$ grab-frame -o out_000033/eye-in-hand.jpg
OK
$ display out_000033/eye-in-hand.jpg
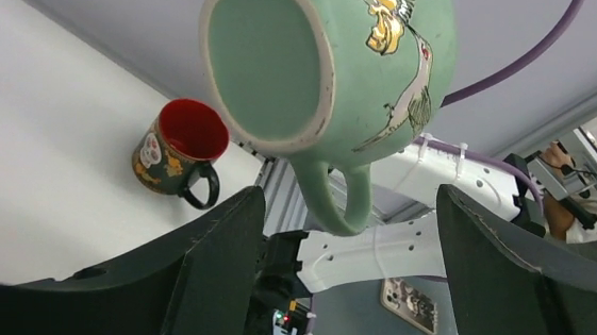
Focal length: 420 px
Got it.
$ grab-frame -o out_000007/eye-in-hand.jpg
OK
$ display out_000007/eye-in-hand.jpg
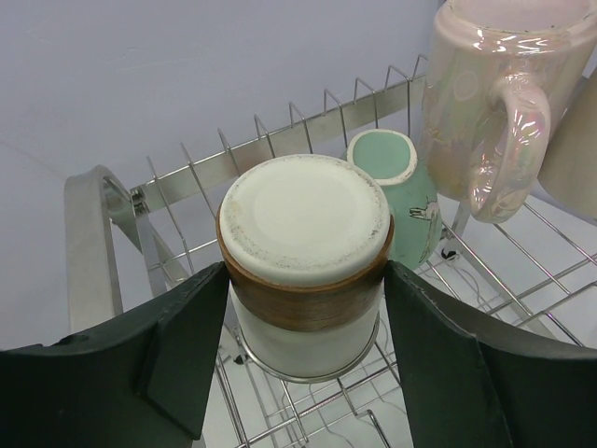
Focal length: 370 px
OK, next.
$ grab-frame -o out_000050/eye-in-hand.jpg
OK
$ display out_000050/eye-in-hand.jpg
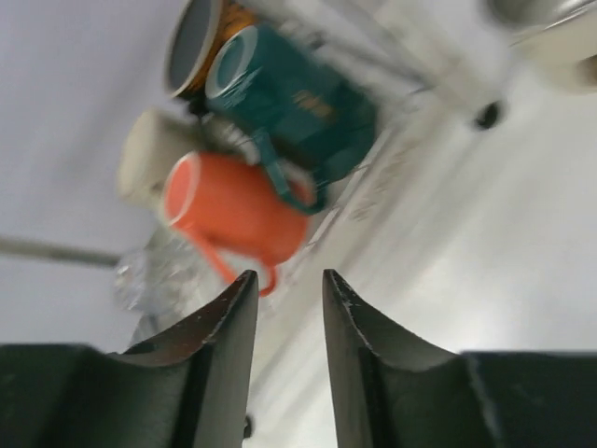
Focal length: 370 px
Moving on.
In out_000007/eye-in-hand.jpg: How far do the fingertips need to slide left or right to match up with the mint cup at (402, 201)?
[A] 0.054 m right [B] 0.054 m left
A

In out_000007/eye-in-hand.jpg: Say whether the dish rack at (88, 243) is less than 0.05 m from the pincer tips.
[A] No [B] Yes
A

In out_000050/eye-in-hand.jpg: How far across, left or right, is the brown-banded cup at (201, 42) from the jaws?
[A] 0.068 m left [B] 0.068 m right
A

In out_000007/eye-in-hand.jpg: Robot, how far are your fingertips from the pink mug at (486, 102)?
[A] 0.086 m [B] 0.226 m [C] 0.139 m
C

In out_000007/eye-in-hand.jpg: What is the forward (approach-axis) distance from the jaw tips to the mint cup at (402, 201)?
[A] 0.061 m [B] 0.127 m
A

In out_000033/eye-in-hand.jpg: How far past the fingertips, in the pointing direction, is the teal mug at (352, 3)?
0.022 m.

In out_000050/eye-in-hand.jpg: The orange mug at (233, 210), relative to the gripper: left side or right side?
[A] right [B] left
B

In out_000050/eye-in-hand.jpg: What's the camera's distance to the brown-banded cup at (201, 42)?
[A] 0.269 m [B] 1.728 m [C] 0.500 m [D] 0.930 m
A

